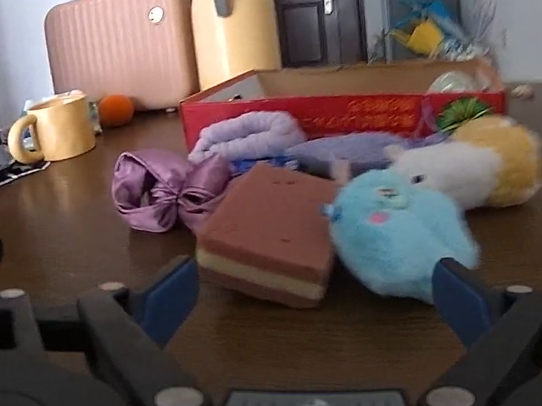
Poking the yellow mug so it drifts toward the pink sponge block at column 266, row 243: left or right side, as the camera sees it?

left

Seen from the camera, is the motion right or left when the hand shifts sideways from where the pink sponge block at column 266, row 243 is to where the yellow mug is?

left

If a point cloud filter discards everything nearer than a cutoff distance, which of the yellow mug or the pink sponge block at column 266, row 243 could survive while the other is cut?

the yellow mug

